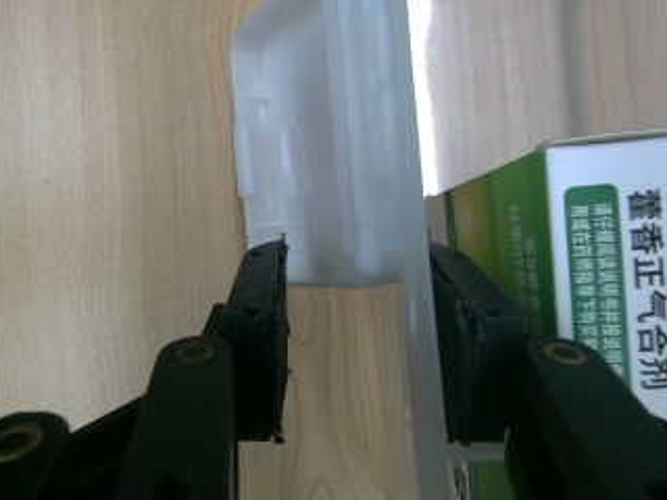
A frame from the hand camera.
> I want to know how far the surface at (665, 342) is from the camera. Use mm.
The camera is 79 mm from the surface at (665, 342).
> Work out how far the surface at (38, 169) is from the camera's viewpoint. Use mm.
That's 169 mm.
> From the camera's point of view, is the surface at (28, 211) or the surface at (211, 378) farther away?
The surface at (28, 211) is the more distant one.
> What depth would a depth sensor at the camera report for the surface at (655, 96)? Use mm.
I'd say 171 mm.
